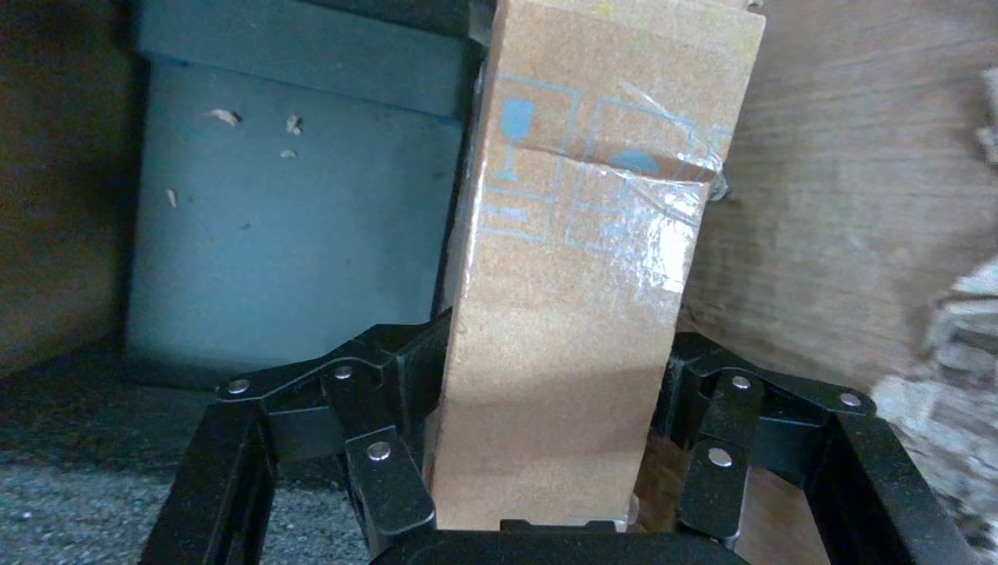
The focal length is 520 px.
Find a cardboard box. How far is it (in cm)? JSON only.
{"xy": [618, 75], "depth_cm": 10.7}
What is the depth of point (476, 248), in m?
0.113
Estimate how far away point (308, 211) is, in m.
0.290
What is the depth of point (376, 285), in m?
0.305
